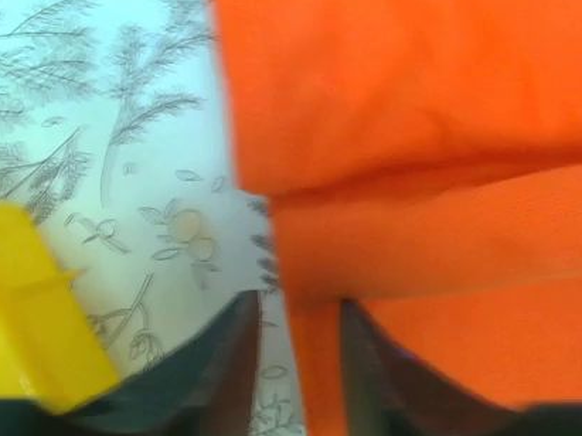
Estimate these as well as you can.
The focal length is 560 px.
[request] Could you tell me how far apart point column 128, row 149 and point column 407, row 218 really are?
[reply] about 10.3 cm
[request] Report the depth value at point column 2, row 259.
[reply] about 17.7 cm
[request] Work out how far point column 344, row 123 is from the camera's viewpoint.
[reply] about 16.4 cm
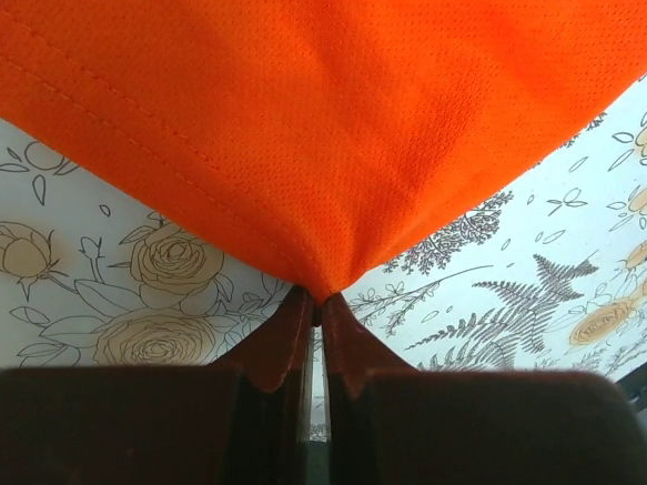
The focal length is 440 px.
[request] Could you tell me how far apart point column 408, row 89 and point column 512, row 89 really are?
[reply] about 3.0 cm
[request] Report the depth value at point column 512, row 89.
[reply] about 11.4 cm
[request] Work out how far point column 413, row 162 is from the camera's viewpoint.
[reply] about 11.8 cm
